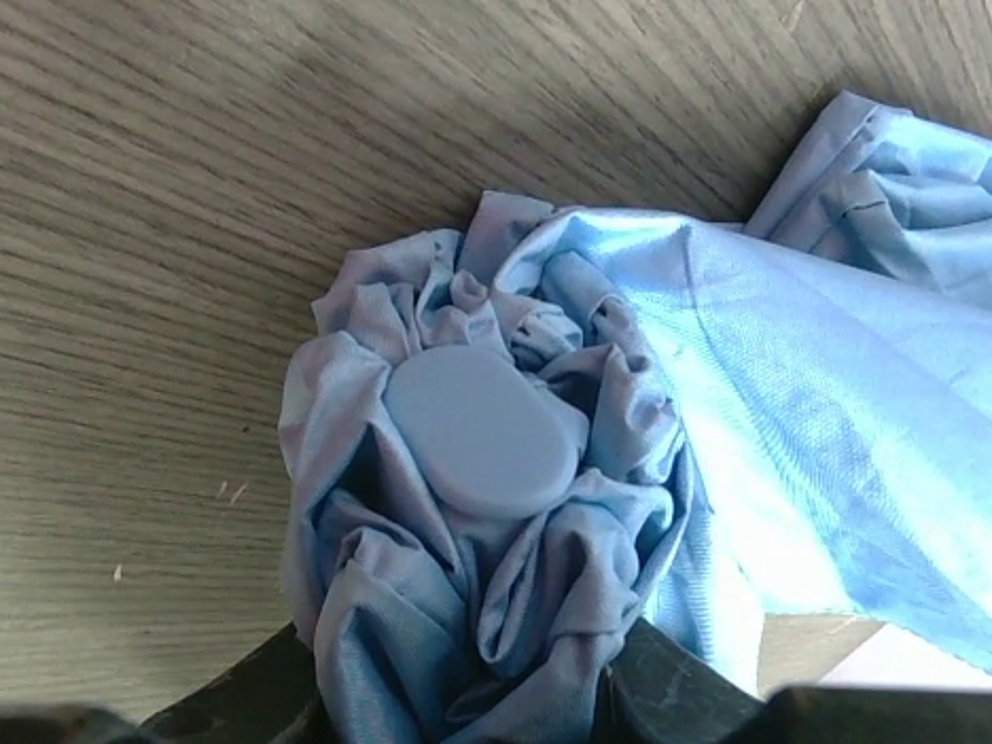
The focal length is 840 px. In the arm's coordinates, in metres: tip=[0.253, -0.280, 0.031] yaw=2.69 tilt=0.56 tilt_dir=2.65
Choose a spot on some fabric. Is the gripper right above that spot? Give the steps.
Fabric: pixel (452, 647)
Spot straight below the gripper: (421, 484)
Gap right in the picture ≈ -0.023 m (as if seen from straight overhead; perspective puts the point's pixel right of the landing spot)
Gap up in the picture ≈ 0.045 m (as if seen from straight overhead; perspective puts the point's pixel below the landing spot)
Picture right, in the arm's axes = (cos(yaw), sin(yaw)) = (cos(2.69), sin(2.69)) = (-0.900, 0.436)
Picture up, in the arm's axes = (-sin(yaw), cos(yaw)) = (-0.436, -0.900)
Move = gap right × picture right + gap up × picture up = -0.023 × (-0.900, 0.436) + 0.045 × (-0.436, -0.900) = (0.001, -0.051) m
Goal = tip + move = (0.253, -0.280) + (0.001, -0.051) = (0.254, -0.331) m
Length of the move = √(0.001² + (-0.051)²) = 0.051 m
Lined up (within 0.02 m)? 0.051 ≥ 0.02, so no
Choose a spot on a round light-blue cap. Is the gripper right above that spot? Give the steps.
Round light-blue cap: pixel (484, 431)
Spot straight below the gripper: (421, 484)
Gap right in the picture ≈ -0.008 m (as if seen from straight overhead; perspective puts the point's pixel right of the landing spot)
Gap up in the picture ≈ 0.056 m
Picture right, in the arm's axes = (cos(yaw), sin(yaw)) = (cos(2.69), sin(2.69)) = (-0.900, 0.436)
Picture up, in the arm's axes = (-sin(yaw), cos(yaw)) = (-0.436, -0.900)
Move = gap right × picture right + gap up × picture up = -0.008 × (-0.900, 0.436) + 0.056 × (-0.436, -0.900) = (-0.017, -0.054) m
Goal = tip + move = (0.253, -0.280) + (-0.017, -0.054) = (0.236, -0.334) m
Length of the move = √((-0.017)² + (-0.054)²) = 0.057 m
Lined up (within 0.02 m)? 0.057 ≥ 0.02, so no
